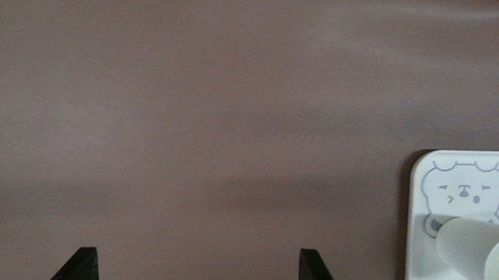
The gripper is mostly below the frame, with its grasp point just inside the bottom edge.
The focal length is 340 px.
State whether the cup at 466,241 appears left or right of the gripper.
Answer: Right
How far past the fingertips, in the pointing direction, is the cup at 466,241?
Answer: 18 cm
